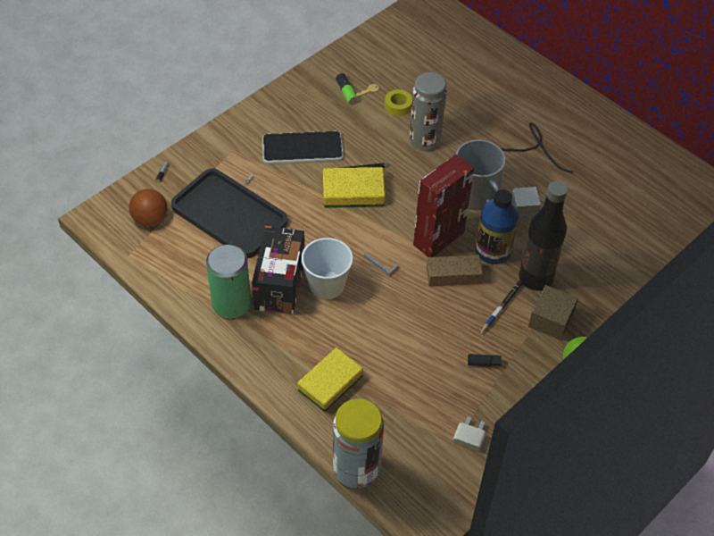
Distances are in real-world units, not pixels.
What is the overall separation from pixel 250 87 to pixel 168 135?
0.31m

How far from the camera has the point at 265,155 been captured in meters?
2.12

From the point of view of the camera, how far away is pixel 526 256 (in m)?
1.91

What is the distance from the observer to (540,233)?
6.051 ft

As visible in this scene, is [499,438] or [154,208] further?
[154,208]

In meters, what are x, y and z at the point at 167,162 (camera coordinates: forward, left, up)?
(2.101, 0.348, 0.194)

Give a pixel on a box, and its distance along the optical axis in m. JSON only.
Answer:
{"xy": [278, 270], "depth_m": 1.870}

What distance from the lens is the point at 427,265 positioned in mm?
1966

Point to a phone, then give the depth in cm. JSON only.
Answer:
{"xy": [302, 147], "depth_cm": 213.2}

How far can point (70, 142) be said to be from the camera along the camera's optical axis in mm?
3314

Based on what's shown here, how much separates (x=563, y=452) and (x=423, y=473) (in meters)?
0.33

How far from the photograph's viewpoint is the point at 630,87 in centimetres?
217.8

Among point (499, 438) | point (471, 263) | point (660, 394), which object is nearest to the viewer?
point (499, 438)

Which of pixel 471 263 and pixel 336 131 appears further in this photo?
pixel 336 131

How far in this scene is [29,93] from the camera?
343.1 centimetres

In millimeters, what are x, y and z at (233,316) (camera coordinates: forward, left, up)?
(1898, 205, -81)

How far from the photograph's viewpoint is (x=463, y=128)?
218.4cm

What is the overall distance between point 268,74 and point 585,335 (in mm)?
1866

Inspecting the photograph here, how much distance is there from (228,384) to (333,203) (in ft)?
1.31
